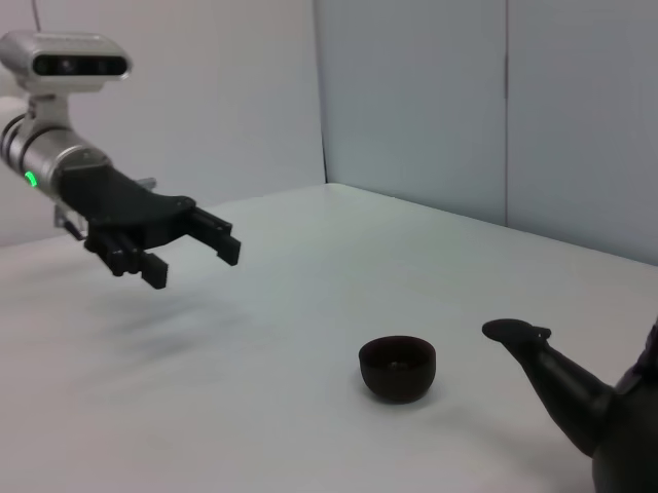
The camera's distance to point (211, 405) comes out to 423 mm.
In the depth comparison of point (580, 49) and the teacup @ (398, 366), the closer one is the teacup @ (398, 366).
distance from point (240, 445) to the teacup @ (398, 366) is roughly 118 mm
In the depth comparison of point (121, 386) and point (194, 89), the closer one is point (121, 386).
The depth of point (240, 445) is 379 mm.
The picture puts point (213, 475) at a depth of 354 mm.
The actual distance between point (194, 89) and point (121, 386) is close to 560 mm.
